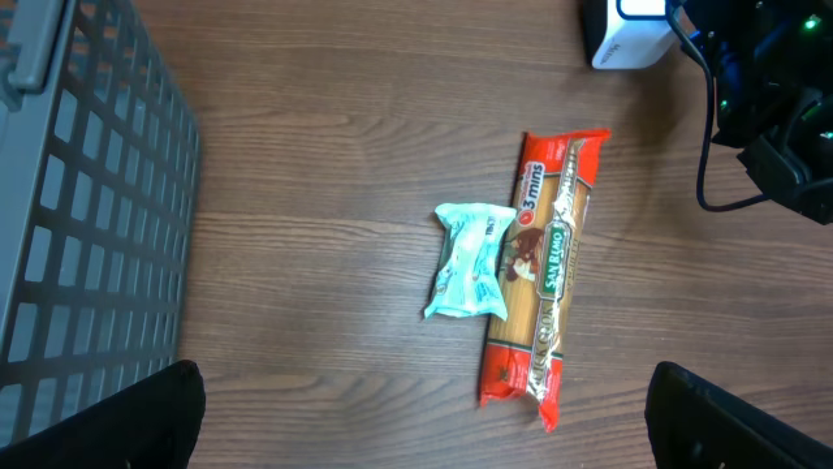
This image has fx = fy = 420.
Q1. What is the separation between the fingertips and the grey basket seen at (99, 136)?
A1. approximately 26.7 centimetres

